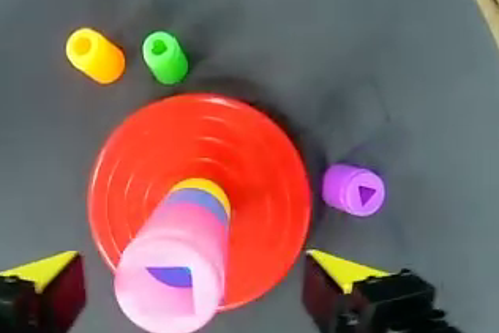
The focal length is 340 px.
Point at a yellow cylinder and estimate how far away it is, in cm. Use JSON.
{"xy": [92, 54], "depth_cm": 21.3}
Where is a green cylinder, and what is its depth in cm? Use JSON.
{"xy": [166, 62], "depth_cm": 21.6}
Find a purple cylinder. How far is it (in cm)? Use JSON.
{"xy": [352, 190], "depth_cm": 20.6}
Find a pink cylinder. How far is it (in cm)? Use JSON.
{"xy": [172, 267], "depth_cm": 9.5}
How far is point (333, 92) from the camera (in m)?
0.258
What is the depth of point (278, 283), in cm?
25.5
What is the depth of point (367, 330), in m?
0.064
